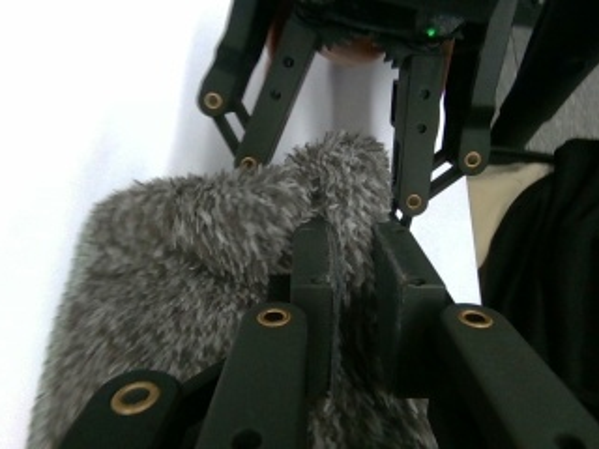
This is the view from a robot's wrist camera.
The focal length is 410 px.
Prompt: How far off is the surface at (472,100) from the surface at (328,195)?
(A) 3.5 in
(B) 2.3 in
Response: B

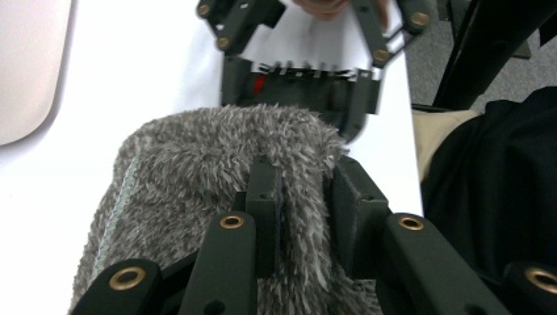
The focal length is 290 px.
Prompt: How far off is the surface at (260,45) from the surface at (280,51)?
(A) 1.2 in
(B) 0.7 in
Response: B

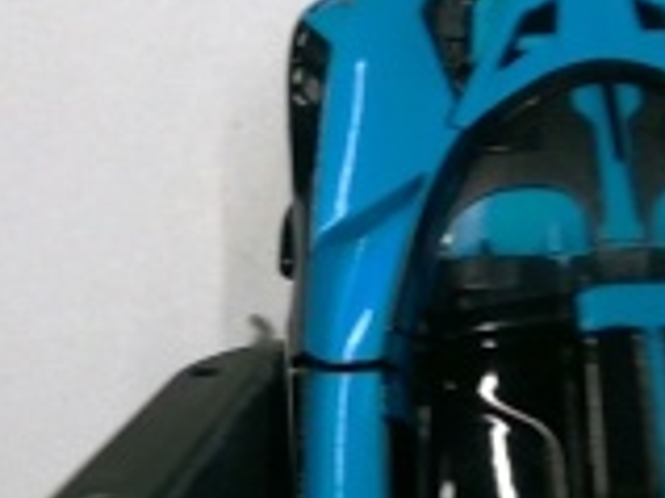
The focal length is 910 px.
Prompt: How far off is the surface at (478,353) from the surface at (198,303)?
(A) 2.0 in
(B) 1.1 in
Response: A

